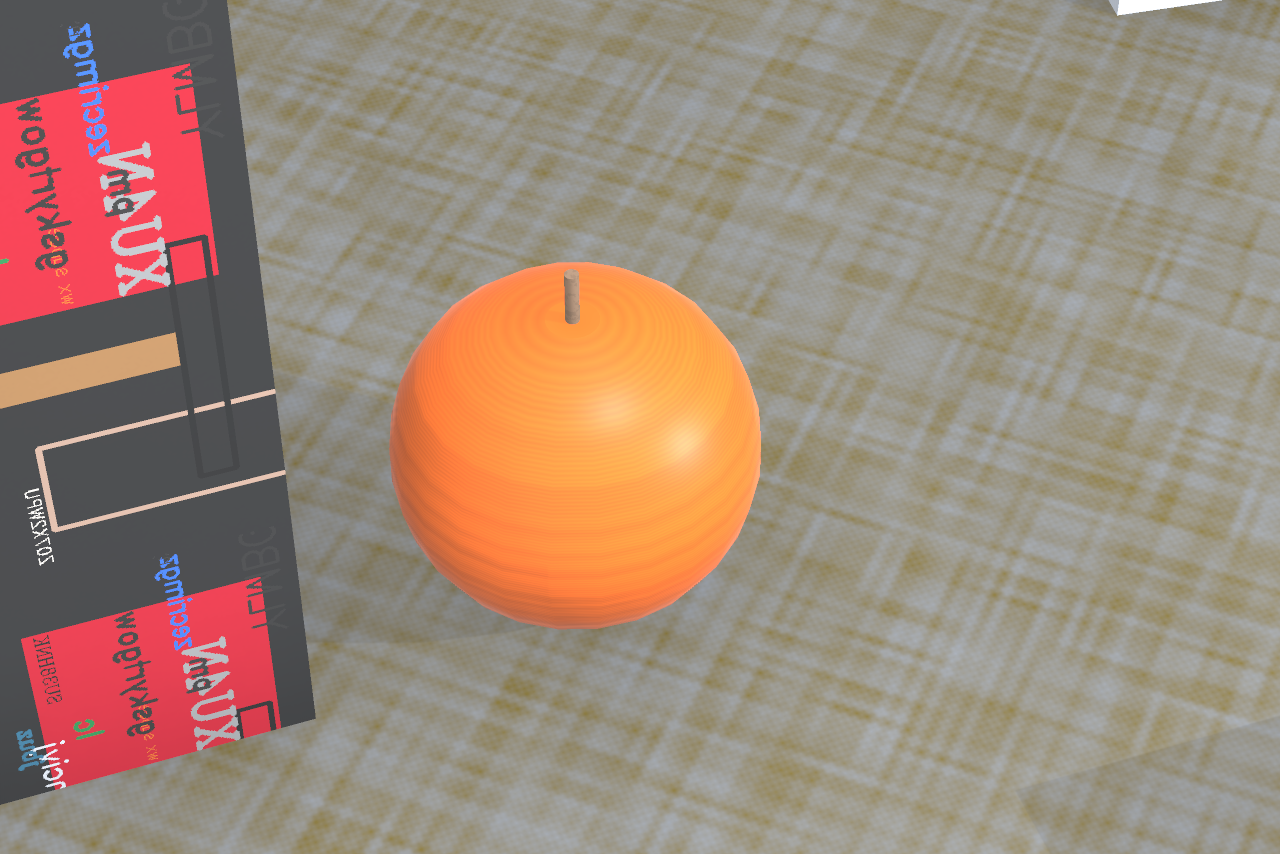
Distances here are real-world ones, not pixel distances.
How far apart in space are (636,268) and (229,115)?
7.37 inches

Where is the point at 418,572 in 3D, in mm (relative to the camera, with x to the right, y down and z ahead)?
(-40, 26, 531)

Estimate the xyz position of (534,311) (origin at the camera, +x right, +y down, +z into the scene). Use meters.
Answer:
(-0.018, -0.019, 0.493)

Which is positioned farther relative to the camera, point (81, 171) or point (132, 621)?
point (132, 621)

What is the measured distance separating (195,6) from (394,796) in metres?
0.155

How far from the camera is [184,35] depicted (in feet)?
1.312

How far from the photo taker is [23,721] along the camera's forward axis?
0.481 meters

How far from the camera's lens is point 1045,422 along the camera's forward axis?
55.8 cm

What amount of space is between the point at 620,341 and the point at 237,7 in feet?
0.658

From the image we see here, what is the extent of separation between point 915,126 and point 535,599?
0.175 meters

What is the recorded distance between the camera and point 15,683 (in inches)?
18.67

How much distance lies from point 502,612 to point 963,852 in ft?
0.290

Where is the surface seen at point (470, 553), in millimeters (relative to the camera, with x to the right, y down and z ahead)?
(-28, 21, 492)

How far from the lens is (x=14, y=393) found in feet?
1.419

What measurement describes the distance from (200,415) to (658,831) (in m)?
0.107

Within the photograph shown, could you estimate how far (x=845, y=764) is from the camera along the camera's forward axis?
1.640 feet

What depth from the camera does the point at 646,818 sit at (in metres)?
0.492

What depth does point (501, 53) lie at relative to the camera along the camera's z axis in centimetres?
64.0

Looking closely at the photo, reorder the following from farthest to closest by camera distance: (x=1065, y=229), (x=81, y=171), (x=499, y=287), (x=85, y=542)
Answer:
(x=1065, y=229) > (x=499, y=287) > (x=85, y=542) > (x=81, y=171)

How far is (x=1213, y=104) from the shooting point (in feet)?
2.056

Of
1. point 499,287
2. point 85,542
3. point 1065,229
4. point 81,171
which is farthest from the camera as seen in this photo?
point 1065,229
